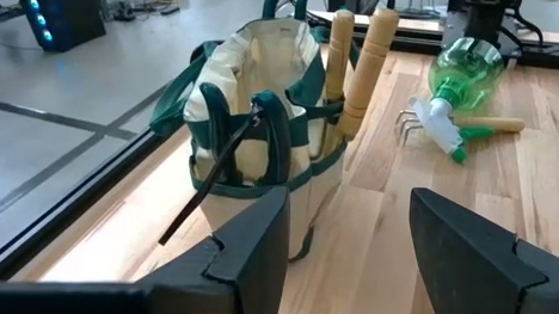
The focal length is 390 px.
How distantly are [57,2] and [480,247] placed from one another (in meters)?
3.526

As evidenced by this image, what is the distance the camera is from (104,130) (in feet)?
7.017

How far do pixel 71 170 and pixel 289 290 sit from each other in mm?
1852

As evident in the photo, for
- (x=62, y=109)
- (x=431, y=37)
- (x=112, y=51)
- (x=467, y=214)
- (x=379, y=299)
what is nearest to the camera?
(x=467, y=214)

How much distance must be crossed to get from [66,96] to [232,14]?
1703 mm

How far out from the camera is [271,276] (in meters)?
0.083

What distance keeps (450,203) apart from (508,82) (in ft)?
1.879

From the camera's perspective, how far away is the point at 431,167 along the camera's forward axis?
1.364ft

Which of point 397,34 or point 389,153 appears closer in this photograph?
point 389,153

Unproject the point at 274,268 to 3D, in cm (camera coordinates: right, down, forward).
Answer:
(-0.1, 2.4, 8.6)

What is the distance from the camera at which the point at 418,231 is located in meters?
0.096

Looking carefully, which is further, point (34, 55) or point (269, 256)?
point (34, 55)

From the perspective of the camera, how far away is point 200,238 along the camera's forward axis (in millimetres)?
364

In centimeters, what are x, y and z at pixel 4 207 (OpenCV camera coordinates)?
(-114.8, 20.9, 172.9)

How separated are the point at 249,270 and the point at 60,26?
352.0 centimetres

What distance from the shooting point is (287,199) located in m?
0.099

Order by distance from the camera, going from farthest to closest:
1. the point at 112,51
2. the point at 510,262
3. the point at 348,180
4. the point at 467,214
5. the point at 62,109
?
1. the point at 112,51
2. the point at 62,109
3. the point at 348,180
4. the point at 467,214
5. the point at 510,262

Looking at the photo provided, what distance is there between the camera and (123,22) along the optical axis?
11.846ft

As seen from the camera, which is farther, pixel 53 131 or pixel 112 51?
pixel 112 51

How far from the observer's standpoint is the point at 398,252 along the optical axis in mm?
329

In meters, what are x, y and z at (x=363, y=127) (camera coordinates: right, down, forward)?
(0.109, -0.038, 0.489)

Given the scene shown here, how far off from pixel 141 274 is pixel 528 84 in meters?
0.575

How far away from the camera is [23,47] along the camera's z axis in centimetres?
319.8
